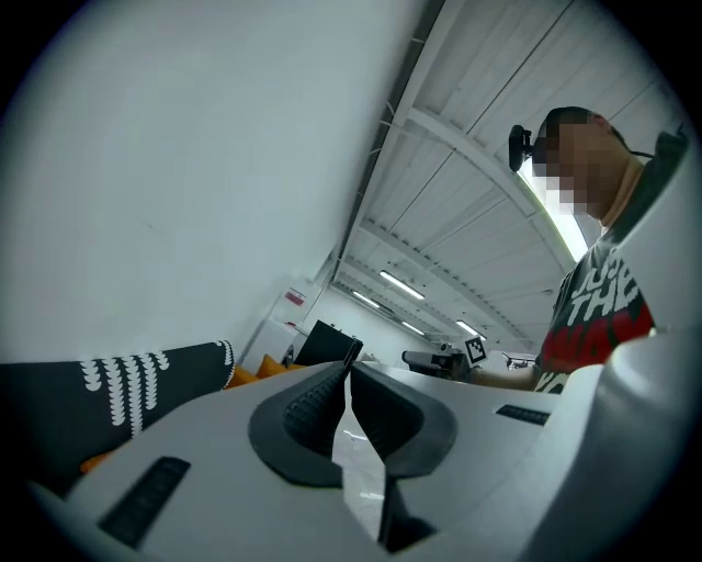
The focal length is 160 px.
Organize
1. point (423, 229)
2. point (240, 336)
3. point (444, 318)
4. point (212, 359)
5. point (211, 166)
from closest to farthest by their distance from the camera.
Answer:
1. point (211, 166)
2. point (212, 359)
3. point (240, 336)
4. point (423, 229)
5. point (444, 318)

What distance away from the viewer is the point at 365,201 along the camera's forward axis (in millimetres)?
2119

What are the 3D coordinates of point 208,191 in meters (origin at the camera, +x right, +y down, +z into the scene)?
(-0.380, -0.244, 0.339)

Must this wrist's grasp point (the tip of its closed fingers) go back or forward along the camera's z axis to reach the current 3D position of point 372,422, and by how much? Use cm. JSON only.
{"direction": "back", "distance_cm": 3.0}

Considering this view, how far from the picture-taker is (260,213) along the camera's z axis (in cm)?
62.4

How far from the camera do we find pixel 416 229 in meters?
2.393

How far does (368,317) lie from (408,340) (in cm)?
167.0

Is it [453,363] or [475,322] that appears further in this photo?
[475,322]

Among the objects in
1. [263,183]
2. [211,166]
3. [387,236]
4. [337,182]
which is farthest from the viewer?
[387,236]

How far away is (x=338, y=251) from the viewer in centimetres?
400.6

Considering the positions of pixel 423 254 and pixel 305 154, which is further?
pixel 423 254

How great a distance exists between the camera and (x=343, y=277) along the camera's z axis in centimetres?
502.3

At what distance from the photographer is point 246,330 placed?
1.099m

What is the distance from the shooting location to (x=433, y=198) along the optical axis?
5.742 feet

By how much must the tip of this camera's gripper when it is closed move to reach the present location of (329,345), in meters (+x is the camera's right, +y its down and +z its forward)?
(-0.155, 0.457, 1.146)

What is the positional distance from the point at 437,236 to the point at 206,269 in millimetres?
2619

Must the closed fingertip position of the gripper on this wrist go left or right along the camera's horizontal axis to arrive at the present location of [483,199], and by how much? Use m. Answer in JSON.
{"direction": "right", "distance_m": 1.430}

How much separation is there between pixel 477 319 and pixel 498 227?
9.939 ft

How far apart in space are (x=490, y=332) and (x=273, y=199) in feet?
17.984

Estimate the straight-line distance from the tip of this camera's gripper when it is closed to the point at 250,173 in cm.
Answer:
62.1

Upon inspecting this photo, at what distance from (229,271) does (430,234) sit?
252.0 cm

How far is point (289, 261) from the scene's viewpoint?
1.252 meters

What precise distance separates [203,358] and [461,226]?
8.861 ft

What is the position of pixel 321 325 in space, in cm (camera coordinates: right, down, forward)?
(-21.5, 36.5, 131.7)

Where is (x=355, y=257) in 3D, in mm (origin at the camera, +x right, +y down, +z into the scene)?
(204, -624, 4353)

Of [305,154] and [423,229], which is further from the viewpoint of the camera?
[423,229]

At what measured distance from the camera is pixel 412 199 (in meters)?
1.939
